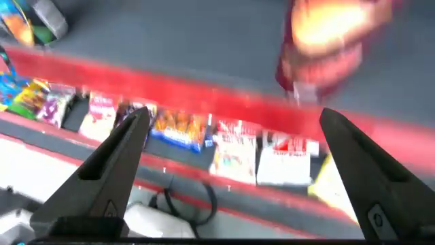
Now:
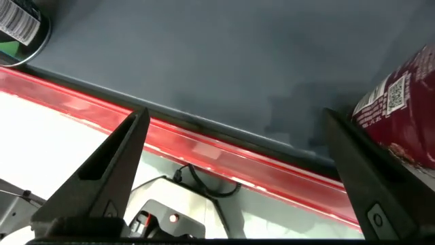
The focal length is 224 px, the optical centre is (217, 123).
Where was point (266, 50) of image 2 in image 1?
[229, 34]
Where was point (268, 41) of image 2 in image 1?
[230, 29]
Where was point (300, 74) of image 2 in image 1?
[250, 46]
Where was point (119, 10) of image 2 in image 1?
[126, 14]
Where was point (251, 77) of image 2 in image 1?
[219, 48]
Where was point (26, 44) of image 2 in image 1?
[54, 31]
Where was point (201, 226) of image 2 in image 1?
out of view
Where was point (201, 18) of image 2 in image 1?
[185, 17]
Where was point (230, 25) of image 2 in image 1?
[205, 21]
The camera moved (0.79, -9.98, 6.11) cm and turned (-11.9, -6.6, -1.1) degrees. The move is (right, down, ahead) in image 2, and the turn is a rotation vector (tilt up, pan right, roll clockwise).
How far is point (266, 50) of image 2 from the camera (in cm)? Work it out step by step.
Match in image 1: (229, 34)
Lens distortion: small
Without the rotation = (229, 34) rotated by (11.9, 6.6, 1.1) degrees = (261, -27)
Shift in y = -27 − 50 = -77 px
Pixels from centre = -27 − 123 = -150 px
Depth = (focal length × move down − pixels from centre × move ahead) ÷ shift = (224 × (-9.98) − (-150) × 6.11) ÷ (-77) = (-2235.52 − (-916.5)) ÷ (-77) = -1319.02 ÷ (-77) = 17.1 cm
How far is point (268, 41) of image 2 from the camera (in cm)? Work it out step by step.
Match in image 1: (230, 29)
Lens distortion: small
Without the rotation = (230, 29) rotated by (11.9, 6.6, 1.1) degrees = (262, -33)
Shift in y = -33 − 41 = -74 px
Pixels from centre = -33 − 123 = -156 px
Depth = (focal length × move down − pixels from centre × move ahead) ÷ shift = (224 × (-9.98) − (-156) × 6.11) ÷ (-74) = (-2235.52 − (-953.16)) ÷ (-74) = -1282.36 ÷ (-74) = 17.3 cm
